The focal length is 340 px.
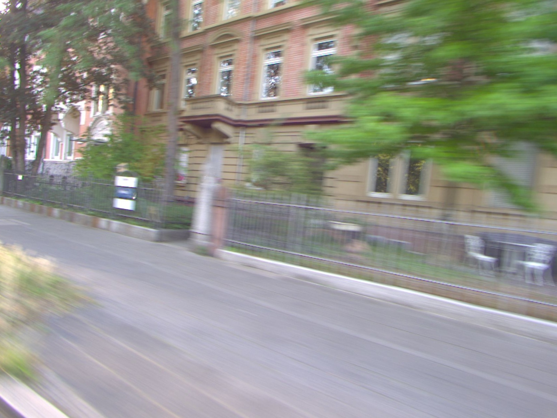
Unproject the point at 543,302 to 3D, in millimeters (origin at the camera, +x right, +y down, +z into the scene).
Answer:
(3949, 1346, 5091)

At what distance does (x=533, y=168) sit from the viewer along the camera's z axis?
9.14m

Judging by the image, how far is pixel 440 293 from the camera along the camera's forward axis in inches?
196

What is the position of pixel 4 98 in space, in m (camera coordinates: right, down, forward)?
(-11.14, -4.33, 14.02)

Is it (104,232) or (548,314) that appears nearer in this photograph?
(548,314)

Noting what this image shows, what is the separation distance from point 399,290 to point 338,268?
1.20 metres

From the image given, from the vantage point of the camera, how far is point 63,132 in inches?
949

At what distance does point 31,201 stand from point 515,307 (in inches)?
579

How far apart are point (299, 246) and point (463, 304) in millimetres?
3318

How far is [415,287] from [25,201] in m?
14.0

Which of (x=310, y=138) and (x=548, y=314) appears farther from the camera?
(x=310, y=138)

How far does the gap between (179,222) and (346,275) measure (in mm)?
5233

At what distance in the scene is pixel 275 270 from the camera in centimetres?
618

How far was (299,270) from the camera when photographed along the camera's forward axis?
19.4ft

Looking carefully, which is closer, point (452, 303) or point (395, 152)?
point (452, 303)

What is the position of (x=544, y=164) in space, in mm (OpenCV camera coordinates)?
(6828, -1091, 8884)

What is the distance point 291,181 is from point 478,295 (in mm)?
3735

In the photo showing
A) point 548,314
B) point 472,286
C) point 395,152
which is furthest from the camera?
point 395,152

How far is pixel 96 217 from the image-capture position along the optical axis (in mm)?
9902

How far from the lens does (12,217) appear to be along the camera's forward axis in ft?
34.7

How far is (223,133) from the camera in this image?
47.5ft

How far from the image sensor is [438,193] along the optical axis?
33.2ft

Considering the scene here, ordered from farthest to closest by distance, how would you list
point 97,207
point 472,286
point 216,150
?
point 216,150 > point 97,207 > point 472,286
